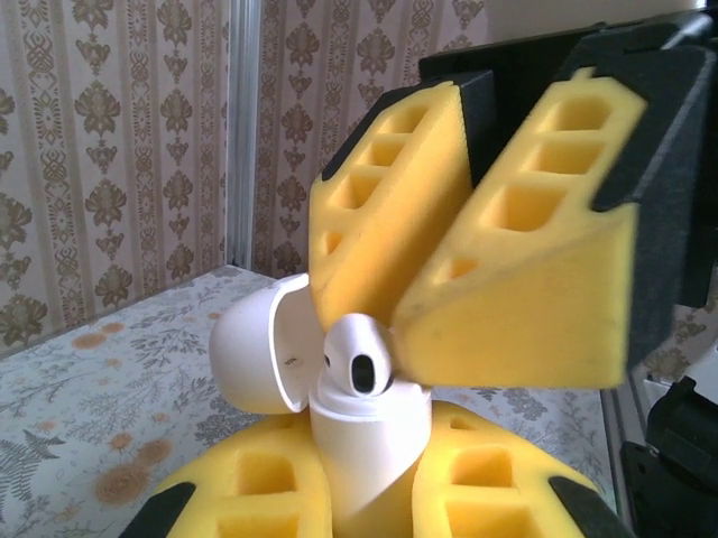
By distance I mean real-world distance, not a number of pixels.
What distance separates point 526,186 from point 14,333? A rough figure will do.
28 inches
What distance separates point 617,202 from point 424,428? A rough figure will do.
2 inches
What distance separates point 410,383 from point 517,269? A rough figure will do.
1 inch
What distance is point 526,186 from the camera at? A rough figure will do.
3 inches
depth of point 424,428
A rough figure will do.
3 inches
At what distance from the camera does point 410,383 appear? A rough figure will do.
3 inches
How far into the scene is point 390,387, counting from the camera? A rough figure will do.
3 inches
